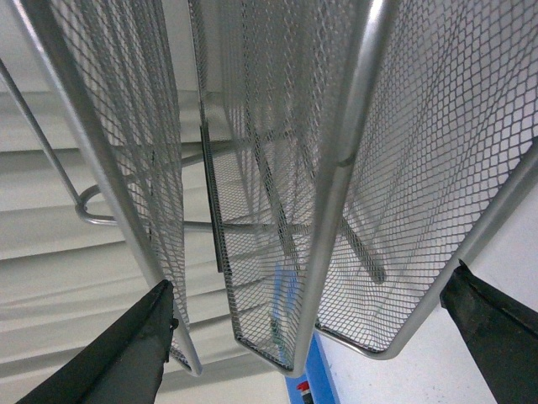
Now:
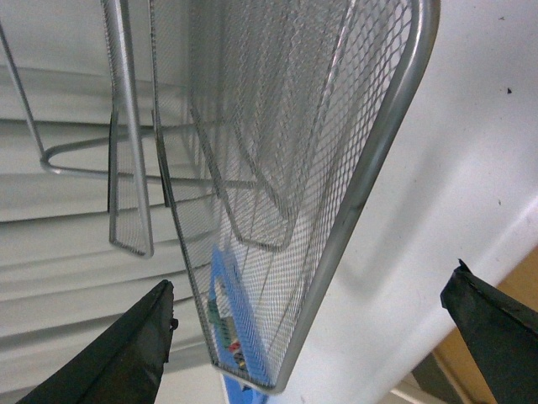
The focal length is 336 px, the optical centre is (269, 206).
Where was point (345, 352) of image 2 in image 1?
out of view
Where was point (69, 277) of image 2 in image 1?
[128, 299]
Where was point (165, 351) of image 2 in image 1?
on the gripper
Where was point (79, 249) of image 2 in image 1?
[135, 273]
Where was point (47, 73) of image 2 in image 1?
hidden
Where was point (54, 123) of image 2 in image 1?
hidden
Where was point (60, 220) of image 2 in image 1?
[113, 247]
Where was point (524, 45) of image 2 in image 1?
out of view
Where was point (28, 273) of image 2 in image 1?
[88, 298]
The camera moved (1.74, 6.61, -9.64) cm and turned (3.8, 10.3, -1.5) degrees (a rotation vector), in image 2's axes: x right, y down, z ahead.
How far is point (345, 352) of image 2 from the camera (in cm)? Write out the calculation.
Same point in image 1: out of view, so can't triangulate
Depth by eye: about 30.1 cm
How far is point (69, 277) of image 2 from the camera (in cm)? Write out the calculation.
Same point in image 1: (128, 299)
Lens distortion: small
Corrected for the turn = (128, 299) rotated by (-3.8, -10.3, 1.5) degrees = (43, 329)
Parallax in y = 329 - 277 = 52 px
Pixels from centre = 329 - 206 = 123 px
Depth = (focal length * move down - pixels from centre * move ahead) / parallax = (336 * 6.61 - 123 * (-9.64)) / 52 = (2220.96 - (-1185.72)) / 52 = 3406.68 / 52 = 65.5 cm
